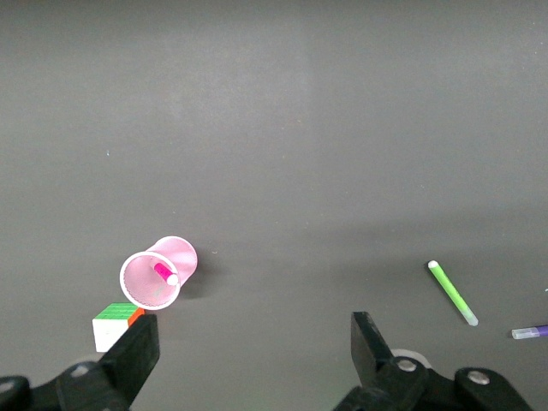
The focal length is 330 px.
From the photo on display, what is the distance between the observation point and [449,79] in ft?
1.603

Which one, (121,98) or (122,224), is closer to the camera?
(121,98)

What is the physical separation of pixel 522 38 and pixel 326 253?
16.69 inches

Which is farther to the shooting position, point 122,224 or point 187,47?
point 122,224

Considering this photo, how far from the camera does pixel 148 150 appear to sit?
1.780ft

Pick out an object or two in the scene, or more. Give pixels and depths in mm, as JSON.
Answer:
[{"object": "small coloured cube", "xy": [116, 324], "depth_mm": 550}]

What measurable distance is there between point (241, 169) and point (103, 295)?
1.132 ft

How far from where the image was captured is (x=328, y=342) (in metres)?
0.584

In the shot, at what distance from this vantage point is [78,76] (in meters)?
0.528

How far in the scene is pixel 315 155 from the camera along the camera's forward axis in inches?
20.66

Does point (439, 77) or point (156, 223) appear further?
point (156, 223)

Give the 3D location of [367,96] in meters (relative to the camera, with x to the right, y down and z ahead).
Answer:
(0.138, -0.171, 0.502)

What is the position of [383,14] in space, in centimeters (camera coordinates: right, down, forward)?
(15.5, -28.3, 47.9)

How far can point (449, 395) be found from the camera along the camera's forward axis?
3.86 inches

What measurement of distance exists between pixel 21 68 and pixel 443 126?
673 mm

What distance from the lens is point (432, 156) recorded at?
51.1 centimetres

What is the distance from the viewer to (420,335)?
1.864 ft

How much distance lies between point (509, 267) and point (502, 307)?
7.1 cm
